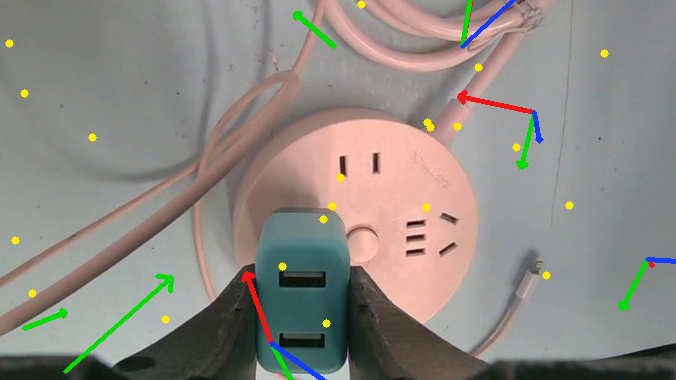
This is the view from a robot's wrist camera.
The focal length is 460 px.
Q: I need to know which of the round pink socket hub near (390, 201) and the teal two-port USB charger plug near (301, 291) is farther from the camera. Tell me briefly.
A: The round pink socket hub is the more distant one.
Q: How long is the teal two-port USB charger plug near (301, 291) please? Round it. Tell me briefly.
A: About 5 centimetres.
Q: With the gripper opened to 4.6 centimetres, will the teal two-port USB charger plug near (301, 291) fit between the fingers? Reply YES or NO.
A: YES
